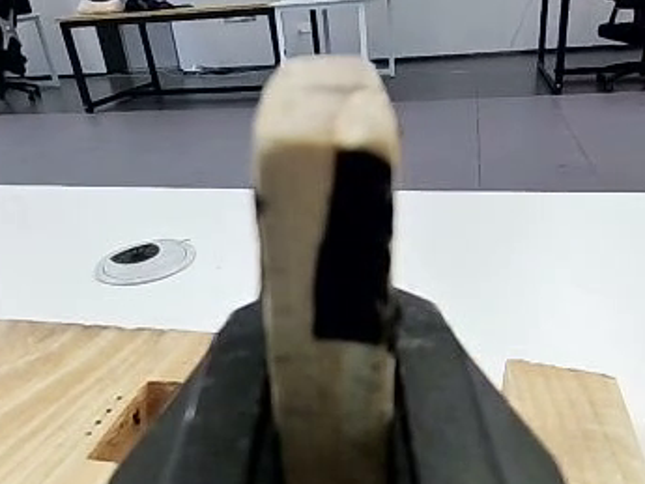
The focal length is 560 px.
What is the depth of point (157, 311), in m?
0.270
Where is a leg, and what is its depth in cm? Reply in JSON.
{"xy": [307, 148], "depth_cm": 5.5}
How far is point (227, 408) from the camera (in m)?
0.064
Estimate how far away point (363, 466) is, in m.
0.064
